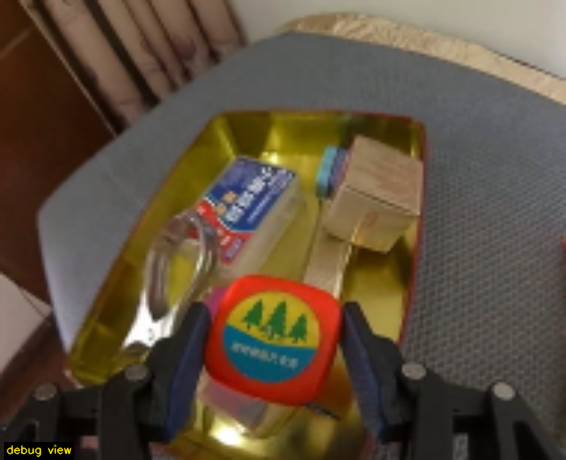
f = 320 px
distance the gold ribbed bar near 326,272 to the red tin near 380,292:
3.4 cm
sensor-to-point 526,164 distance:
20.1 cm
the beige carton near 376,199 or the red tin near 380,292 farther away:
the red tin
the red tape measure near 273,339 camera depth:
10.4 cm
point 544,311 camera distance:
13.9 cm
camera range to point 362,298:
18.5 cm
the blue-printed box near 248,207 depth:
20.9 cm
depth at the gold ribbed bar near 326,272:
18.8 cm
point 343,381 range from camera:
15.8 cm
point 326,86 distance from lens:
34.2 cm
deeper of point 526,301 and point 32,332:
point 32,332
